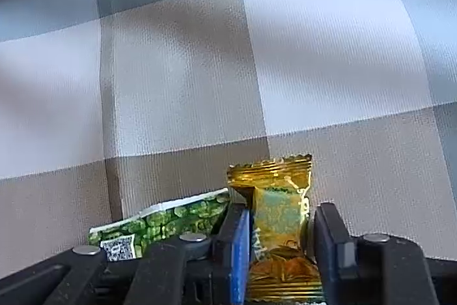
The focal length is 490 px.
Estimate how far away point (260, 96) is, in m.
0.189
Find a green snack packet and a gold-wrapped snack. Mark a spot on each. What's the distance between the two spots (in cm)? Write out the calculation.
Green snack packet: at (125, 240), depth ≈ 15.4 cm
Gold-wrapped snack: at (273, 188), depth ≈ 14.4 cm
Offset across the image ≈ 5.5 cm
Depth offset = 15.4 - 14.4 = 1.0 cm
Straight-line distance = √(offset across the image² + depth offset²) = √(5.5² + 1.0²) = 5.6 cm
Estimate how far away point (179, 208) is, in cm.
16.8
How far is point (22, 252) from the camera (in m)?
0.175
